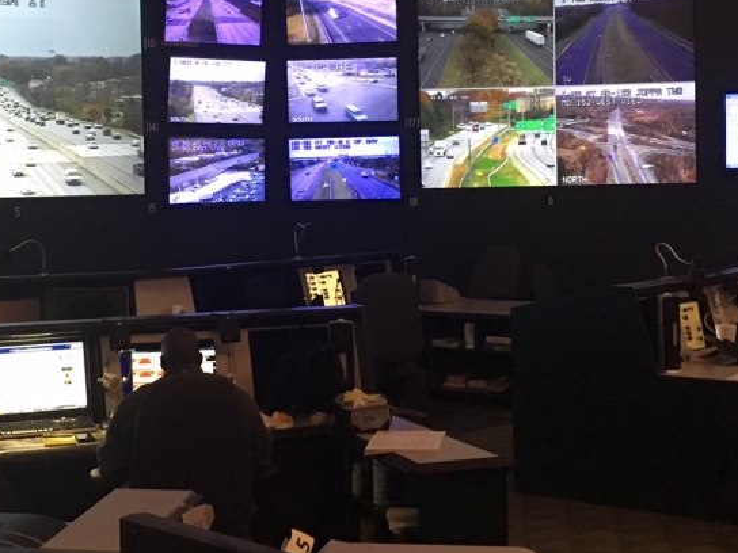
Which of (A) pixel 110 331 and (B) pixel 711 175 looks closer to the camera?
(A) pixel 110 331

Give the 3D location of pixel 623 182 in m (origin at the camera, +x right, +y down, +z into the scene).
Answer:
(2.06, -0.78, 9.20)

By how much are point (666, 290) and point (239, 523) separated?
310cm

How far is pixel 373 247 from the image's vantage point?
9.33 meters

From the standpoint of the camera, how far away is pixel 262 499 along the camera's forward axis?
4.98m

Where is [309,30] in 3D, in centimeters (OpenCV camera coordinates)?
(-49, -205, 906)

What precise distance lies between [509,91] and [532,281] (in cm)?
159

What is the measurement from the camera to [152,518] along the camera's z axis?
66.5 inches

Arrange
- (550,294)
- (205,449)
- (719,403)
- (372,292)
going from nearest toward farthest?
(205,449) < (719,403) < (372,292) < (550,294)

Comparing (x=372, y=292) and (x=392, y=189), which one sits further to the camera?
(x=392, y=189)

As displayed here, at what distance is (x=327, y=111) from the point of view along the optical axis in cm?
909

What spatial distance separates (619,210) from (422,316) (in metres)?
1.93

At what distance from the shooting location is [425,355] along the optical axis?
8850mm

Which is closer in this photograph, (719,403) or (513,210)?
(719,403)

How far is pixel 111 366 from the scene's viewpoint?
4762 mm

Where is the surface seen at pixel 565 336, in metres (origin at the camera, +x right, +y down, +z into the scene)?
(1.06, 0.32, 6.19)

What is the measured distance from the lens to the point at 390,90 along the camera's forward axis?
9.09 meters

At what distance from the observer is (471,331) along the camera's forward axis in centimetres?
852

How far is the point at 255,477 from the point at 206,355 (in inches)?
27.1

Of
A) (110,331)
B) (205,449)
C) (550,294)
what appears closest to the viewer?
(205,449)

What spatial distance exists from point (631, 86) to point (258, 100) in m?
3.03

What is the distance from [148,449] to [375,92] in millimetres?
5768

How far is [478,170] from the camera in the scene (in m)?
9.26
